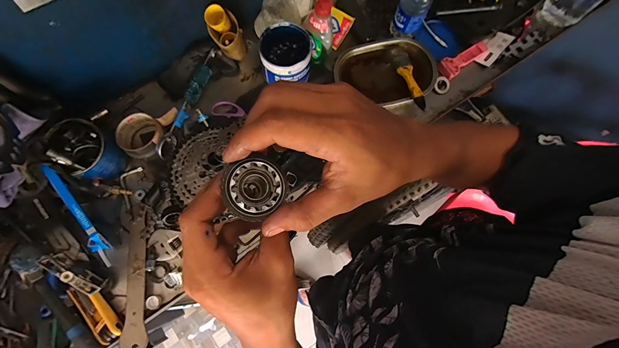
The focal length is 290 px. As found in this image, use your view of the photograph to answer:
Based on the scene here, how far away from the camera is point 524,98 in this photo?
3.394ft

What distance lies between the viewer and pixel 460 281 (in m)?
0.266

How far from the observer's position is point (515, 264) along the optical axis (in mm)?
229

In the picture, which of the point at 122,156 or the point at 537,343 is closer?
the point at 537,343

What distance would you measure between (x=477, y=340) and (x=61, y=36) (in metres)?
0.654

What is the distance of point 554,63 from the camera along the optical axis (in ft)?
2.948

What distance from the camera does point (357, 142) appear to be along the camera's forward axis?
186 millimetres

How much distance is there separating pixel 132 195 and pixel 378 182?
0.540 m

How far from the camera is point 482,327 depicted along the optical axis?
0.216m

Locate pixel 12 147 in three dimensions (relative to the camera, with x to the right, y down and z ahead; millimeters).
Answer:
(-213, -19, 207)

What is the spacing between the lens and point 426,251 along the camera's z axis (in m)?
0.351

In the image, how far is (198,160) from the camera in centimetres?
56.9

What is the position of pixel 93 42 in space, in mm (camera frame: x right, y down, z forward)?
(-365, -223, 491)

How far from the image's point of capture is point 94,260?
21.63 inches

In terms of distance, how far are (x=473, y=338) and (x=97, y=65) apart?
2.241 feet

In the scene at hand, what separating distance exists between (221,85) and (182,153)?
179 millimetres

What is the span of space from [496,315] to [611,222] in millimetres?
104

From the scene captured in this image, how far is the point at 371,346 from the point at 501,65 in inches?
27.08

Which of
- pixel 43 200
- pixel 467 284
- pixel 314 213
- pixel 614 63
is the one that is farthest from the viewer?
pixel 614 63

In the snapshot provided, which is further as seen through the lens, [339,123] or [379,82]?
[379,82]

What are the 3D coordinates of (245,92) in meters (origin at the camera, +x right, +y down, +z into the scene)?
(-0.142, -0.182, 0.648)

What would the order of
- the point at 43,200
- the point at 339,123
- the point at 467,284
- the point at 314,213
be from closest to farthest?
the point at 339,123 < the point at 314,213 < the point at 467,284 < the point at 43,200

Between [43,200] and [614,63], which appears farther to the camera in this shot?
[614,63]
